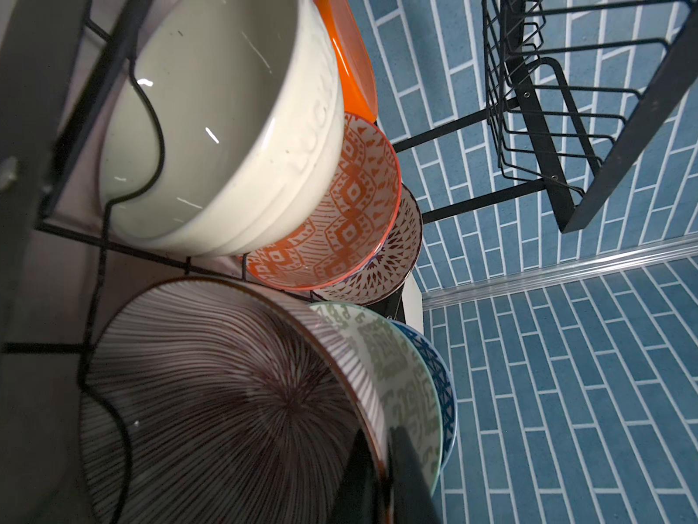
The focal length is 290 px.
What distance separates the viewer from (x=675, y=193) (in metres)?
0.506

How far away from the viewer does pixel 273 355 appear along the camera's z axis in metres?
0.123

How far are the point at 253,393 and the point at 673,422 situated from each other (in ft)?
2.200

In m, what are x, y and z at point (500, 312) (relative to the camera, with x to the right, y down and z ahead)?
(0.376, 0.117, 0.690)

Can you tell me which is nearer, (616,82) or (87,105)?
(87,105)

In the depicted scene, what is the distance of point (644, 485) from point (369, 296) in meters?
0.554

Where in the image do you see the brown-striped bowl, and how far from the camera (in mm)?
[224, 398], 128 mm

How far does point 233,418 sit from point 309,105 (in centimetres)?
11.9

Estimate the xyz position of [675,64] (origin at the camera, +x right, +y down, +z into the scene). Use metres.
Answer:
(0.119, -0.068, 0.098)

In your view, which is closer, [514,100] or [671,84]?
[671,84]

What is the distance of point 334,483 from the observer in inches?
4.32

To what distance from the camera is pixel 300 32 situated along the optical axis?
93 millimetres

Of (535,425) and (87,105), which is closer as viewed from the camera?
(87,105)

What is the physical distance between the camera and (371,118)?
23.8 cm

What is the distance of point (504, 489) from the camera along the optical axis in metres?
0.481

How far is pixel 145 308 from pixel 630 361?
73.6 cm

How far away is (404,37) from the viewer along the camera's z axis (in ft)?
1.396

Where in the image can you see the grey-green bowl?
(387, 358)

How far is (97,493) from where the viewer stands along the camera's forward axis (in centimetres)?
11.3
